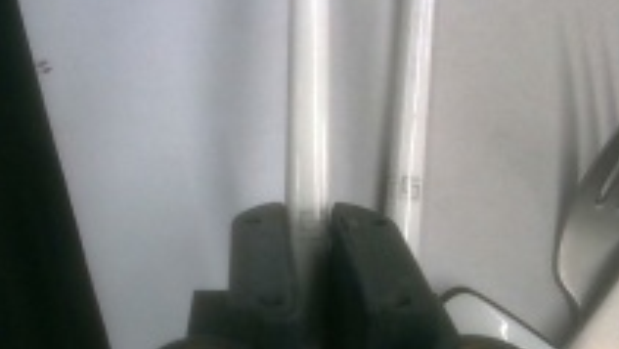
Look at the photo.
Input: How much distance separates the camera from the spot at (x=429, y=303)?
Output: Close to 7.7 cm.
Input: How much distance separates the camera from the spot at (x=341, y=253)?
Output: Close to 9.1 cm.
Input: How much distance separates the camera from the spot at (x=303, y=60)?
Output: Close to 12.5 cm.
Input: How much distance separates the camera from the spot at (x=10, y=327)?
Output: Close to 14.0 cm.
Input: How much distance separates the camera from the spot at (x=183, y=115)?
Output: Close to 13.9 cm.
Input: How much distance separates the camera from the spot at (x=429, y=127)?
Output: Close to 15.0 cm.
